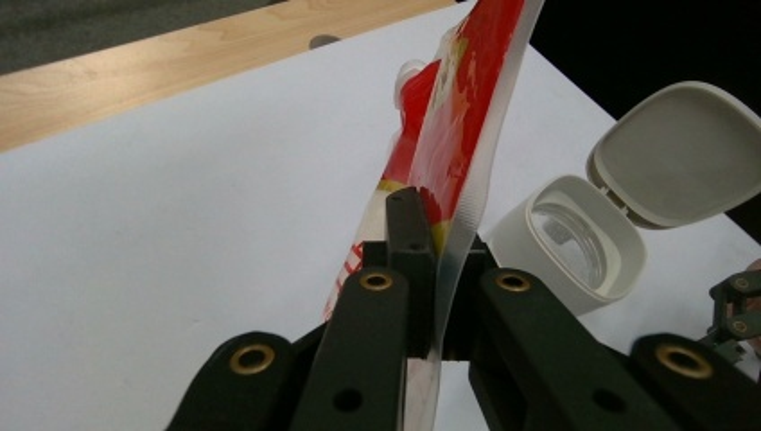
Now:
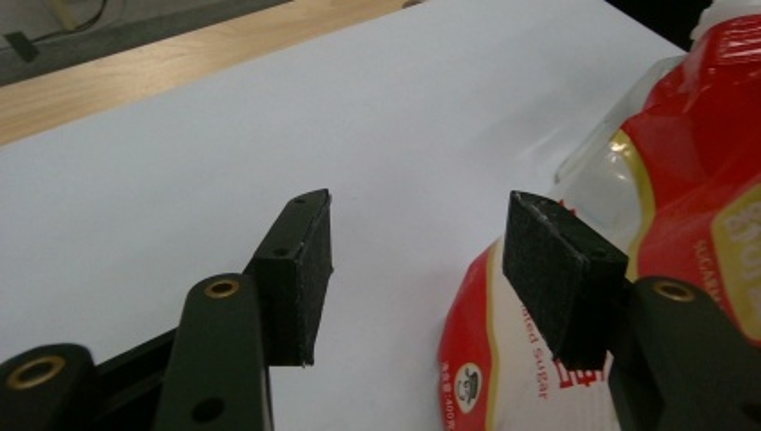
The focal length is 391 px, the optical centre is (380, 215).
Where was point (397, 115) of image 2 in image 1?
[272, 199]
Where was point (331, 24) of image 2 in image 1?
[216, 65]
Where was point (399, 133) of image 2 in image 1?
[270, 224]
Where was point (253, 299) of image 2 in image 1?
on the gripper
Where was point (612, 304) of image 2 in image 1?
on the gripper
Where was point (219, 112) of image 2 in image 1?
[33, 201]
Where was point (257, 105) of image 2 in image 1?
[89, 189]
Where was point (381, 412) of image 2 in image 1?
out of view
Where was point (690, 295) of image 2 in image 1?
on the gripper
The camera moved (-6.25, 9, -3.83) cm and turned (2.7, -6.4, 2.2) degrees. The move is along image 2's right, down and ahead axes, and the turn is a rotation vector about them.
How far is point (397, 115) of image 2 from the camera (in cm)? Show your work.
Match in image 1: (272, 199)
Lens distortion: small
Corrected for the turn = (272, 199) rotated by (-2.7, 6.4, -2.2) degrees = (318, 221)
Parallax in y = 221 - 115 = 106 px
Pixels from centre = 221 - 215 = 6 px
Depth = (focal length · move down - pixels from centre · move ahead) / parallax = (391 · 9 - 6 · (-3.83)) / 106 = (3519 - (-22.98)) / 106 = 3541.98 / 106 = 33.4 cm
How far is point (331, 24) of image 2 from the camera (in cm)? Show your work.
Match in image 1: (216, 65)
Lens distortion: small
Corrected for the turn = (216, 65) rotated by (-2.7, 6.4, -2.2) degrees = (263, 96)
Parallax in y = 96 - 24 = 72 px
Pixels from centre = 96 - 215 = -119 px
Depth = (focal length · move down - pixels from centre · move ahead) / parallax = (391 · 9 - (-119) · (-3.83)) / 72 = (3519 - 455.77) / 72 = 3063.23 / 72 = 42.5 cm
